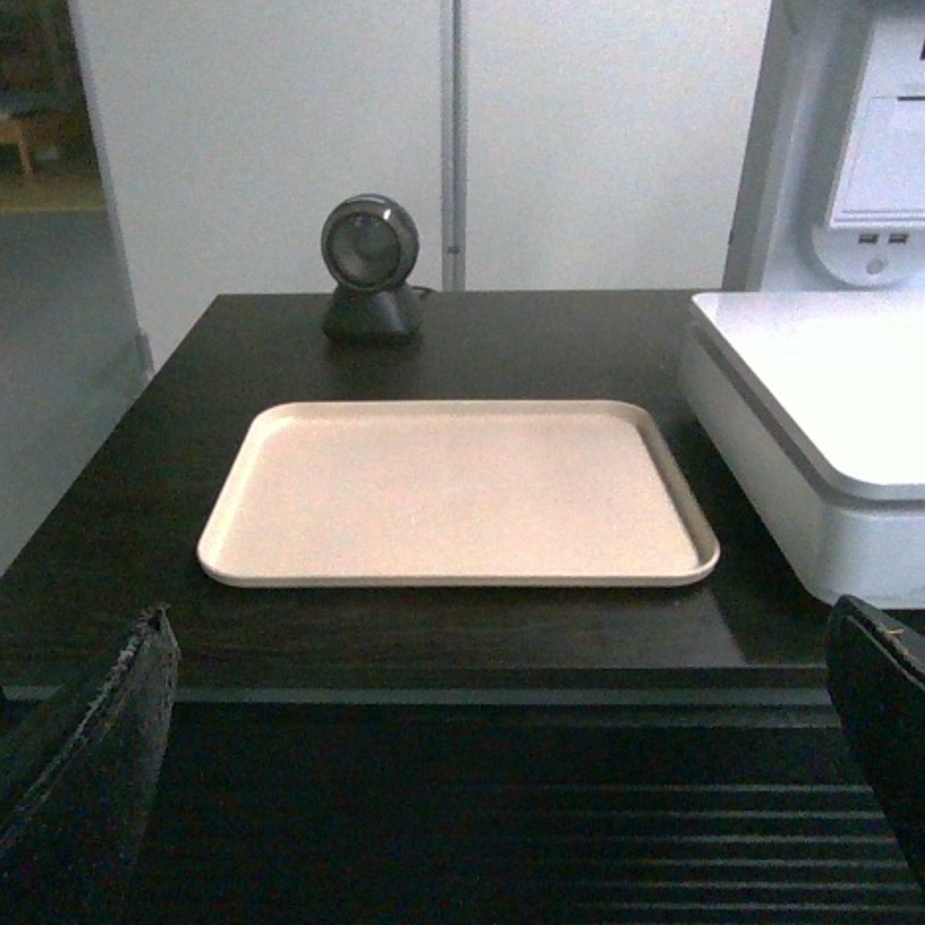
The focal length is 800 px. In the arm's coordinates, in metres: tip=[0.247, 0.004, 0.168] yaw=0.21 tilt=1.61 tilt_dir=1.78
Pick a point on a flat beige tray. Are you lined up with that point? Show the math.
Flat beige tray: at (456, 492)
Where the gripper would land if lowered vertically: below the image
Offset right in the image: about 0.014 m
Offset up in the image: about 0.378 m
Image right, in the arm's axes = (cos(yaw), sin(yaw)) = (cos(0.21), sin(0.21)) = (0.978, 0.208)
Image up, in the arm's axes = (-sin(yaw), cos(yaw)) = (-0.208, 0.978)
Move = offset right * image right + offset up * image up = 0.014 * (0.978, 0.208) + 0.378 * (-0.208, 0.978) = (-0.065, 0.373) m
Goal = tip + move = (0.247, 0.004) + (-0.065, 0.373) = (0.182, 0.377) m
Length of the move = sqrt((-0.065)^2 + 0.373^2) = 0.379 m
Lined up (within 0.02 m)? 0.379 >= 0.02, so no
